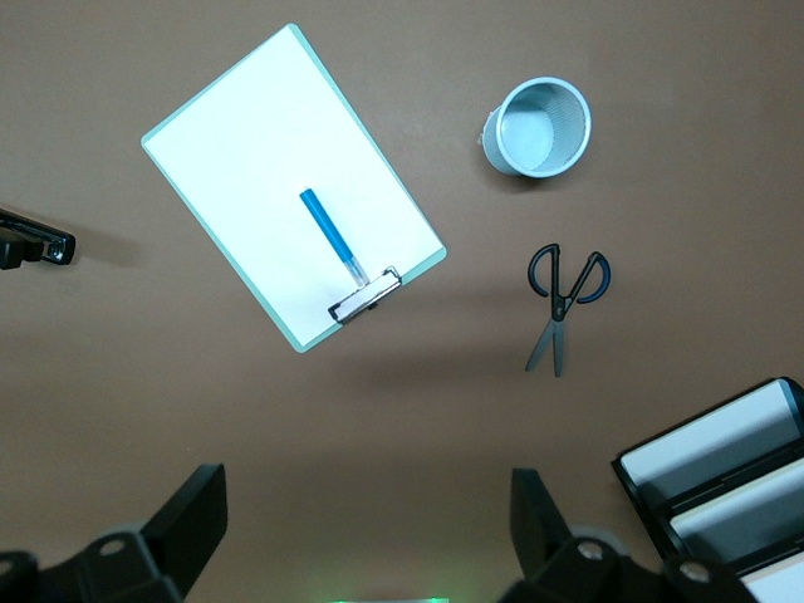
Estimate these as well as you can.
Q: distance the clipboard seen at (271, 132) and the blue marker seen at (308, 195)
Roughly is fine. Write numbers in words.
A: Eight centimetres.
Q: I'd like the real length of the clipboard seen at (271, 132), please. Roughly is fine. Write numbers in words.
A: Thirty-one centimetres.
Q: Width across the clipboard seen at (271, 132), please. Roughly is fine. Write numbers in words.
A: Twenty-two centimetres.
